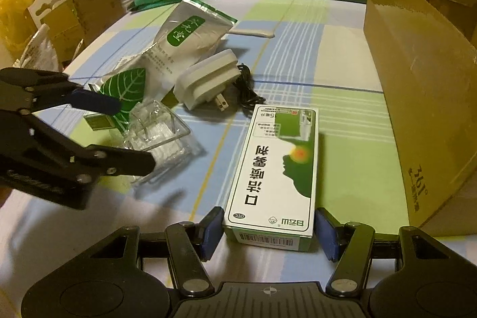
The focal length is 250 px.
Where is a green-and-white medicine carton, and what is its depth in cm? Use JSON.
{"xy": [275, 168], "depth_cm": 15.0}
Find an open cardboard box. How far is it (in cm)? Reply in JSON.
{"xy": [439, 94], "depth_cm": 12.9}
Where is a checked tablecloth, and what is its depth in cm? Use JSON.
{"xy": [338, 60], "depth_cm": 30.5}
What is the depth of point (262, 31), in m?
0.360
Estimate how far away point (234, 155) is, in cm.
22.0
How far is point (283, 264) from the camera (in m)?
0.158
